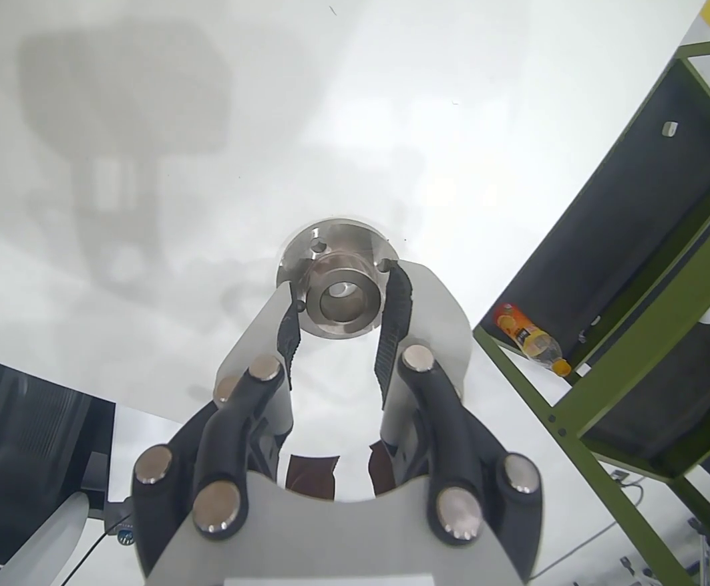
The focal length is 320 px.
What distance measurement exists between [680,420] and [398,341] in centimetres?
76.3

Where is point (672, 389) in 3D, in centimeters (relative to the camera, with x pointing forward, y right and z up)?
(50.2, 52.2, -15.8)

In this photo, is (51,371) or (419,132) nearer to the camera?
(419,132)

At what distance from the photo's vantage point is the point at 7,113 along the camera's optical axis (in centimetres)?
10.4

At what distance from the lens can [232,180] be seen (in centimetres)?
12.3

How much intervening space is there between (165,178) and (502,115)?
0.133 metres

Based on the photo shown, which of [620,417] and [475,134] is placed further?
[620,417]

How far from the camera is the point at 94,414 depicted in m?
0.563

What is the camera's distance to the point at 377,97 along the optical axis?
115 mm

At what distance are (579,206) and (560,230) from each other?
6.0cm

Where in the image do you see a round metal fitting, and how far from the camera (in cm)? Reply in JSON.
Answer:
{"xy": [334, 252], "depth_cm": 12.4}

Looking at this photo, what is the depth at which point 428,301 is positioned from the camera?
0.318ft

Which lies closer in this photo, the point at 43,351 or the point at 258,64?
the point at 258,64

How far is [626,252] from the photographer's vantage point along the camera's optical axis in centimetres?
73.3

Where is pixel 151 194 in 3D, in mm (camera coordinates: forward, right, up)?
(122, -81, 39)

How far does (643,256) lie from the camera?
74.5 cm

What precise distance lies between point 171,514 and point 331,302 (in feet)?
0.247

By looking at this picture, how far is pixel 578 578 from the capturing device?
72.74 inches
